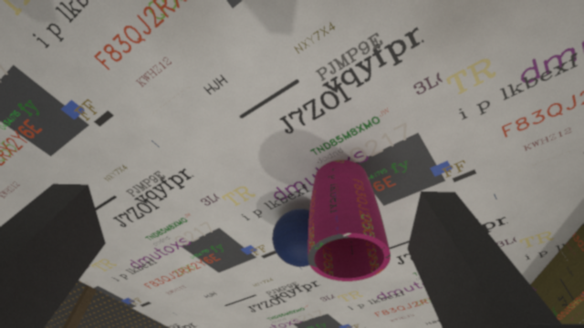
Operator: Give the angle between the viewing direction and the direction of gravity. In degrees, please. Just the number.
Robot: 40
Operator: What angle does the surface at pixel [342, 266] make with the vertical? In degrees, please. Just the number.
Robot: 0
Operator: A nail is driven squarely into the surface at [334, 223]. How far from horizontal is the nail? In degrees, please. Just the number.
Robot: 1
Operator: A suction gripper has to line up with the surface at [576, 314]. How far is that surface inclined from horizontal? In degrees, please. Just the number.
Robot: 0
